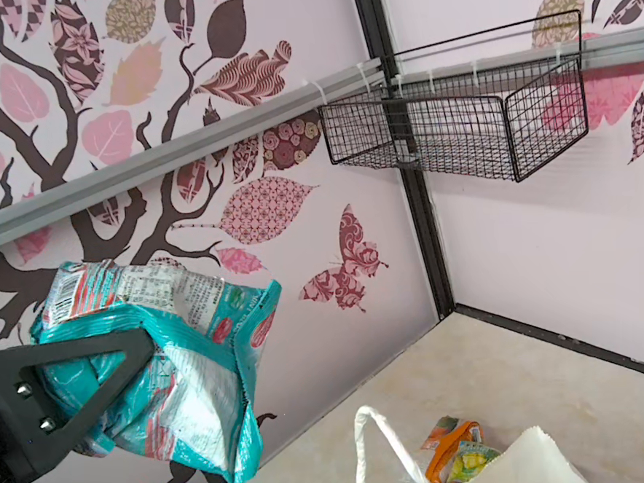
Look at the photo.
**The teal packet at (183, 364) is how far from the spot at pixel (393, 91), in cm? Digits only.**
66.0

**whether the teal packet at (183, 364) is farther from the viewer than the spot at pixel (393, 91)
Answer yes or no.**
no

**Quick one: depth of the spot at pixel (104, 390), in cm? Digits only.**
30.4

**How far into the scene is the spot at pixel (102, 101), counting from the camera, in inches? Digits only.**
26.8

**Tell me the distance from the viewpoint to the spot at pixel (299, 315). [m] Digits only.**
0.849

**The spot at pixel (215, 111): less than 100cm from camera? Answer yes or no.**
yes

